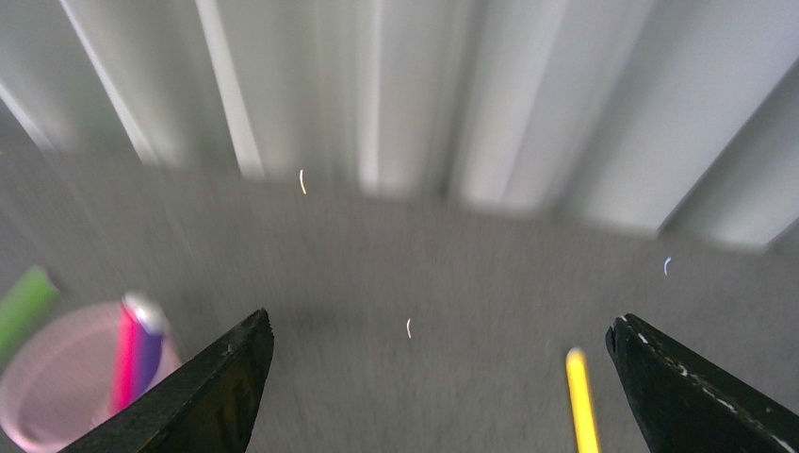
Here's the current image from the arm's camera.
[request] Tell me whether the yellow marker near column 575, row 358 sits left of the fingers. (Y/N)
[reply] N
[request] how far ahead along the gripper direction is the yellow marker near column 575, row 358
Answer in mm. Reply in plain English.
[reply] Counting only the direction the gripper points, the yellow marker near column 575, row 358 is ahead of the jaw tips by 218 millimeters.
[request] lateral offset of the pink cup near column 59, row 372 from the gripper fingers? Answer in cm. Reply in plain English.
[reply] Measured sideways from the fingers, the position of the pink cup near column 59, row 372 is 23.0 centimeters to the left.
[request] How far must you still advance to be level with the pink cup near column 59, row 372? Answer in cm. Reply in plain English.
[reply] Measured along the approach axis, the fingertips are short of the pink cup near column 59, row 372 by 11.2 centimeters.
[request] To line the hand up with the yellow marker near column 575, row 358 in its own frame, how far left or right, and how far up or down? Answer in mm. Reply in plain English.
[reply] Aligning the claw with the yellow marker near column 575, row 358 in the gripper's frame takes 161 millimeters to the right and 236 millimeters down.
